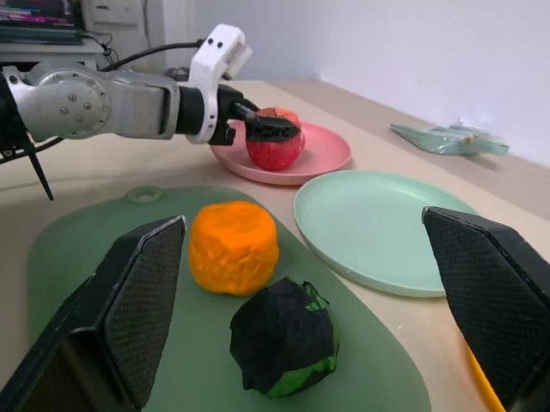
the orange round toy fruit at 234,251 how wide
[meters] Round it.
0.06 meters
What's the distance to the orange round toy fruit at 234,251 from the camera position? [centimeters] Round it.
23 centimeters
